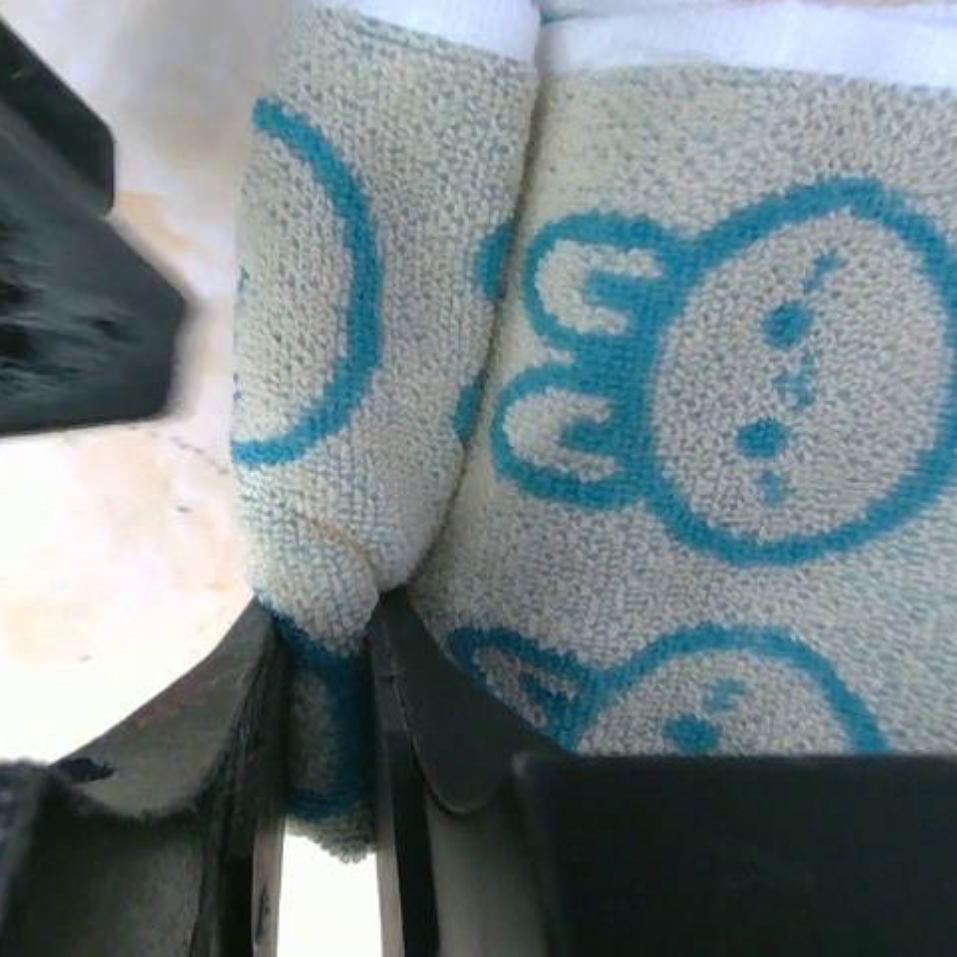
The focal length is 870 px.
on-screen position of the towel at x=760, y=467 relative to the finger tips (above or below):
Above
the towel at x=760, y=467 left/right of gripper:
Right
